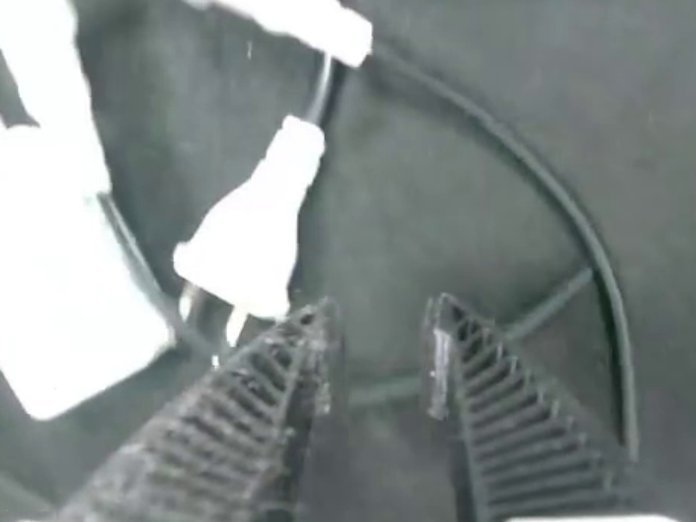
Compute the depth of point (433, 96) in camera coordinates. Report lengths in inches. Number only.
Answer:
6
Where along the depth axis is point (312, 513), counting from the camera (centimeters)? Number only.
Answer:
17
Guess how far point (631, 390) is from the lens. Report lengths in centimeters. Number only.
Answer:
16
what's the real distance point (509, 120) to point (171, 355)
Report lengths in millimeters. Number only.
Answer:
94
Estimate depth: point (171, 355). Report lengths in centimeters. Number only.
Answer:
16
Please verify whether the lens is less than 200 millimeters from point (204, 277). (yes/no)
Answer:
Yes
